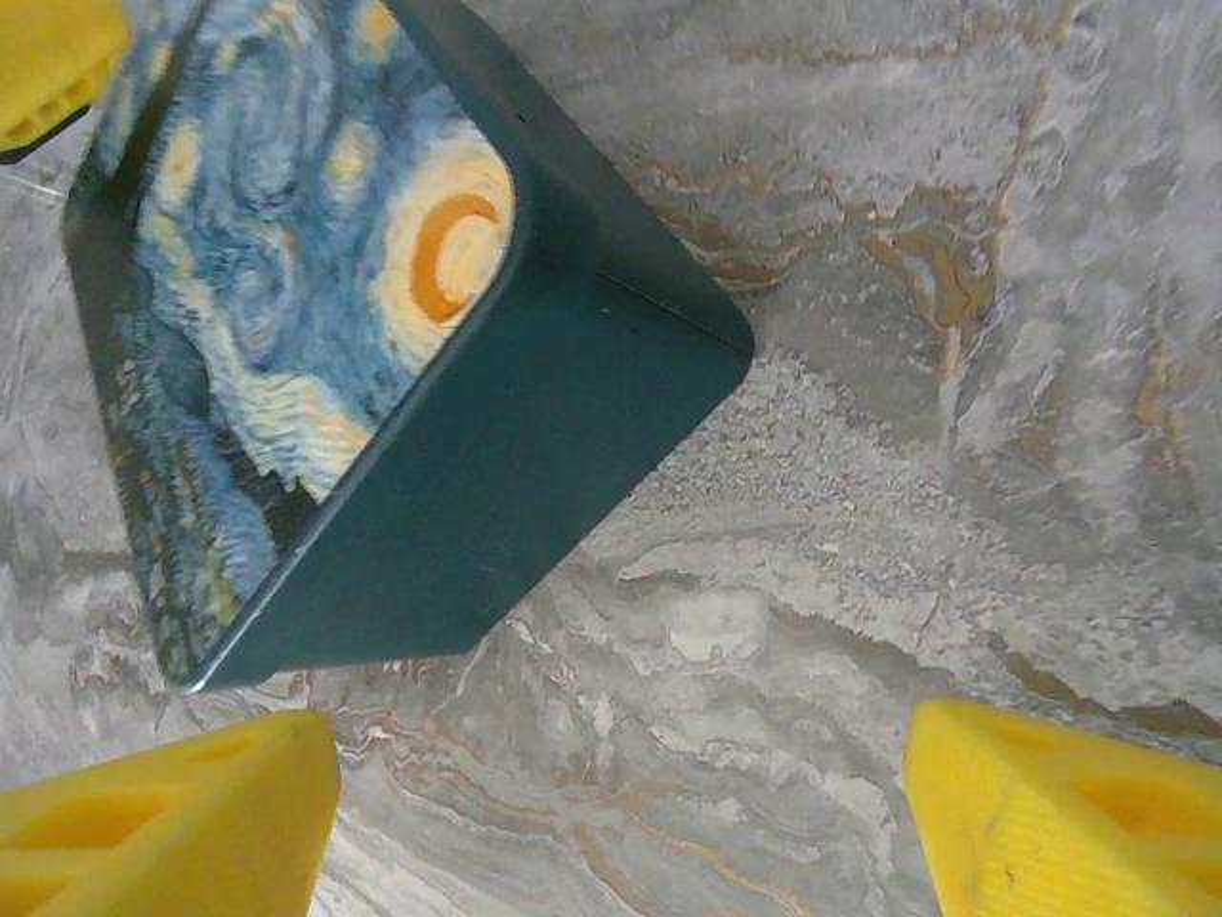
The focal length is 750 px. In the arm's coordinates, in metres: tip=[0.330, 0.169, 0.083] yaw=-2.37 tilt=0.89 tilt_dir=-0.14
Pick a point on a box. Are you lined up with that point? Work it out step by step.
Box: at (459, 402)
Spot straight below the gripper: (829, 696)
Error right in the picture: about -0.029 m
Error up in the picture: about 0.049 m
Picture right, in the arm's axes = (cos(yaw), sin(yaw)) = (cos(-2.37), sin(-2.37)) = (-0.717, -0.697)
Picture up, in the arm's axes = (-sin(yaw), cos(yaw)) = (0.697, -0.717)
Move = error right * picture right + error up * picture up = -0.029 * (-0.717, -0.697) + 0.049 * (0.697, -0.717) = (0.055, -0.015) m
New position = tip + move = (0.330, 0.169) + (0.055, -0.015) = (0.385, 0.154) m
Length of the move = sqrt(0.055^2 + (-0.015)^2) = 0.057 m
Lined up (within 0.02 m)? 0.057 >= 0.02, so no
